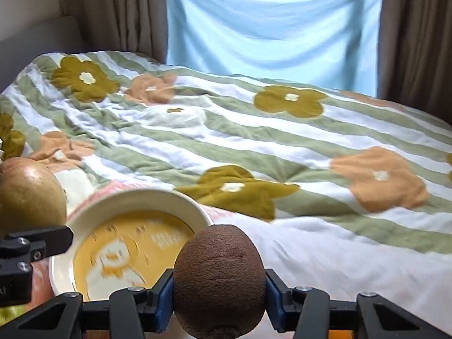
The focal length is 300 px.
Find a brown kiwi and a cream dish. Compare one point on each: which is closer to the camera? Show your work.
Brown kiwi: at (220, 283), depth ≈ 11.6 cm
Cream dish: at (130, 203), depth ≈ 39.7 cm
Comparison: 11.6 < 39.7
Answer: brown kiwi
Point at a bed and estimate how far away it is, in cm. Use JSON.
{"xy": [332, 151], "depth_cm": 81.5}
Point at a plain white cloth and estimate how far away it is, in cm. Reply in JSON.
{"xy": [372, 271], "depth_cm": 31.5}
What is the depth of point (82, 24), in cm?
134.5
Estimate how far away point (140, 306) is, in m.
0.098
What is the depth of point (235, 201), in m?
0.668
